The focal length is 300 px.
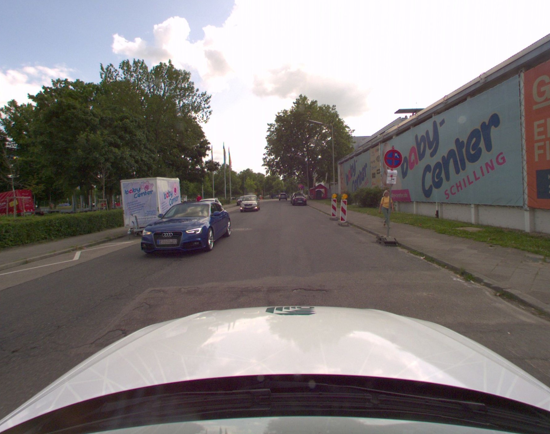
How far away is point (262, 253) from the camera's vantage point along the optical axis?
7.97 metres

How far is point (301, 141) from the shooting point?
57311mm

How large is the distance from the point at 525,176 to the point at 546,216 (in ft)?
6.22

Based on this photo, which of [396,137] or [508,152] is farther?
[396,137]

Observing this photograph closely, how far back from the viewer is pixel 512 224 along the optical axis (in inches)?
557

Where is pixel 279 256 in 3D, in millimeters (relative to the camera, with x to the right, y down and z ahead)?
(111, 946, 7349)

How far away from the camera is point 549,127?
11379 millimetres

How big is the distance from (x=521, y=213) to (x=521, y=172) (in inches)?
76.7

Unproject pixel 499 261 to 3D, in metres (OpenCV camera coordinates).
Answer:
(4.62, 0.89, 6.01)

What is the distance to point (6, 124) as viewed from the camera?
58.7 metres

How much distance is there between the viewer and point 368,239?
9654mm

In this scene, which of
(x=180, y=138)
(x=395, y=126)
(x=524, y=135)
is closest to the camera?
(x=524, y=135)

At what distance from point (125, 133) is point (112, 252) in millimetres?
24230

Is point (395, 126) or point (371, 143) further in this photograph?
point (371, 143)

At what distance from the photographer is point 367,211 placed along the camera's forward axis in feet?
66.7

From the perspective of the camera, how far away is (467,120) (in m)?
16.4

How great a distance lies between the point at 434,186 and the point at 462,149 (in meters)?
4.01

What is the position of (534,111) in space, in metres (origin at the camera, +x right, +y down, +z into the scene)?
(11.10, -4.45, 11.98)

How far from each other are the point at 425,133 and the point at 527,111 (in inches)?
358

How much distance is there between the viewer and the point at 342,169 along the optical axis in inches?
2039

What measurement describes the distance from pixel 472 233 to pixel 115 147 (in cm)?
3397

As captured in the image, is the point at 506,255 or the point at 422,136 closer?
the point at 506,255

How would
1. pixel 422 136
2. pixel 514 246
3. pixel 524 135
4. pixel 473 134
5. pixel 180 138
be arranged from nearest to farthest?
pixel 514 246
pixel 524 135
pixel 473 134
pixel 422 136
pixel 180 138
